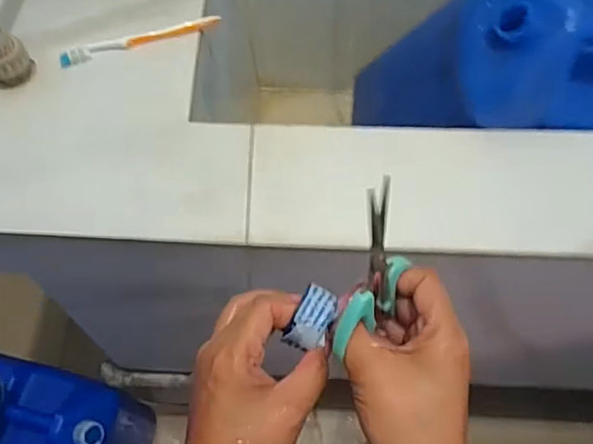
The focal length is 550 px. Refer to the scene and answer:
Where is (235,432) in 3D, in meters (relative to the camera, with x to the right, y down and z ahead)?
(-0.033, 0.108, 0.293)

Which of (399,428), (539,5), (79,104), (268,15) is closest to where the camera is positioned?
(399,428)

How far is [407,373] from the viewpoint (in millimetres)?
302

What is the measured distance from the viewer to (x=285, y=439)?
30.0 centimetres

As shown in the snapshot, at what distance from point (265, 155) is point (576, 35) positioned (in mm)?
294

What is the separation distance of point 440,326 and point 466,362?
2.2 cm

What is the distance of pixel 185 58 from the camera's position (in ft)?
1.882

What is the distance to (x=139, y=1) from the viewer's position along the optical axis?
2.100ft

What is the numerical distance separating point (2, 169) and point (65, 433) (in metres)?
0.506

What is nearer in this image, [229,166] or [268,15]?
[229,166]

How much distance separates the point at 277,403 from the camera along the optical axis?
0.303 metres

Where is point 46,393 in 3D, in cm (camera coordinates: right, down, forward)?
(-42.6, 28.9, 92.5)

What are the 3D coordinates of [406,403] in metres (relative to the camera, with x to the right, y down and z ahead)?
(0.055, 0.093, 0.298)

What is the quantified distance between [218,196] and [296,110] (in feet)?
2.053

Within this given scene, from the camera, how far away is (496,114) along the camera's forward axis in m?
0.555

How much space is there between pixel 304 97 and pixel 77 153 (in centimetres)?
62.8

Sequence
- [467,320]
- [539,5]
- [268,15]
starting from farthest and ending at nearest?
[268,15]
[467,320]
[539,5]

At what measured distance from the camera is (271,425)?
0.978ft

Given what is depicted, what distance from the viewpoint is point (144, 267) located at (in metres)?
0.586

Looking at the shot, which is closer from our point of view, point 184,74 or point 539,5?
point 539,5

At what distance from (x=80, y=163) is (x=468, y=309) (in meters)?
0.439

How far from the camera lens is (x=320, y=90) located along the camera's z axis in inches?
42.75
